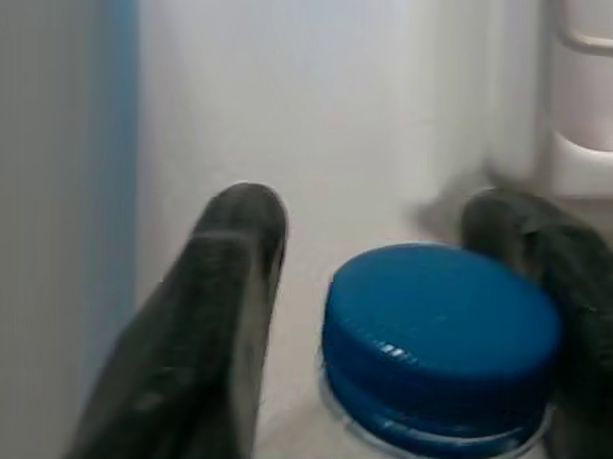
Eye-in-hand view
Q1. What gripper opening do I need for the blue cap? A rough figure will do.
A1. 3 centimetres

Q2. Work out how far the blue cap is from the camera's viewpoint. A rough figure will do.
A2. 6 centimetres

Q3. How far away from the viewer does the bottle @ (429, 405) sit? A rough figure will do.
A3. 6 centimetres

